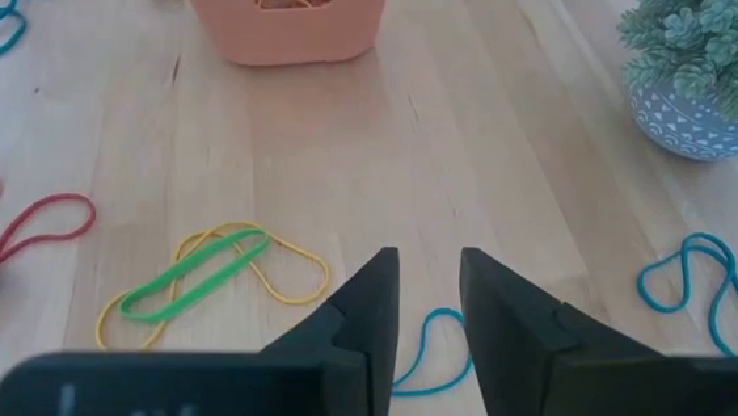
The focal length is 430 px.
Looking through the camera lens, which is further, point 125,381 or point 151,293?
point 151,293

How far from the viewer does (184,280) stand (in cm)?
23.2

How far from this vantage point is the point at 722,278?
0.247 m

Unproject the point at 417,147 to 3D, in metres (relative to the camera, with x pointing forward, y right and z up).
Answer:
(0.287, 0.033, 0.041)

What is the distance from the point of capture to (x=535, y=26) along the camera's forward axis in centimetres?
36.4

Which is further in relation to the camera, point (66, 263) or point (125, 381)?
point (66, 263)

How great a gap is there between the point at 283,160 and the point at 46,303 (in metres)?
0.145

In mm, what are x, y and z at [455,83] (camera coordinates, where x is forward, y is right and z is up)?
(322, 66, 95)

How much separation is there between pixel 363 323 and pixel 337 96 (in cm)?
26.1

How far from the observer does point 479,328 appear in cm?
8.9

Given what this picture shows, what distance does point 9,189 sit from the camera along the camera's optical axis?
25.5cm

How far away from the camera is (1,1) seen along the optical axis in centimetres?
34.0

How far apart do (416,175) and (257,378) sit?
247mm

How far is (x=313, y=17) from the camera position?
0.278m

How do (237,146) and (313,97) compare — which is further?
(313,97)

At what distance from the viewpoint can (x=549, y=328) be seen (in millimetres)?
65

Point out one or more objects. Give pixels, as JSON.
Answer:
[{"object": "blue band", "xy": [429, 351]}]

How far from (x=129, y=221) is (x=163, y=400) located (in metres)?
0.245
